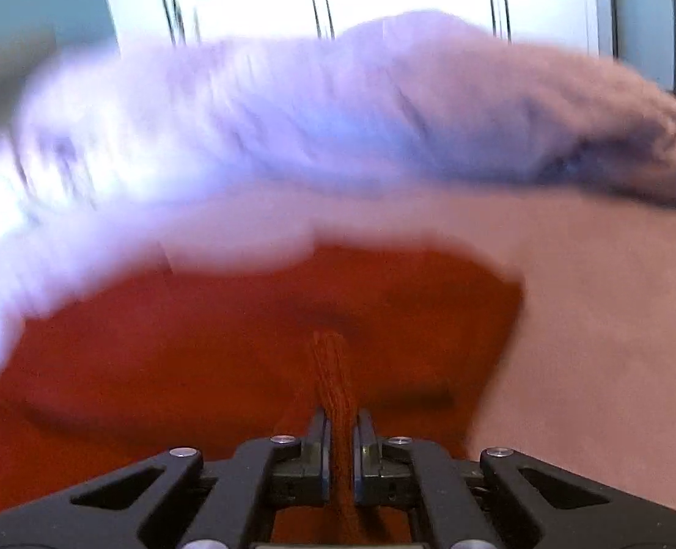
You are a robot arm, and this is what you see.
Of the crumpled lilac duvet located at (364, 107) and the bed located at (670, 388), the one nearer the lens is the bed.
The z-distance from the camera to point (191, 79) is 98 centimetres.
The distance from the camera to point (623, 348) is 25 centimetres.
Of the two, point (239, 512) and point (22, 272), the one nearest the camera is point (239, 512).
Weighing point (646, 41) against point (71, 189) for camera distance, the nearer is point (71, 189).
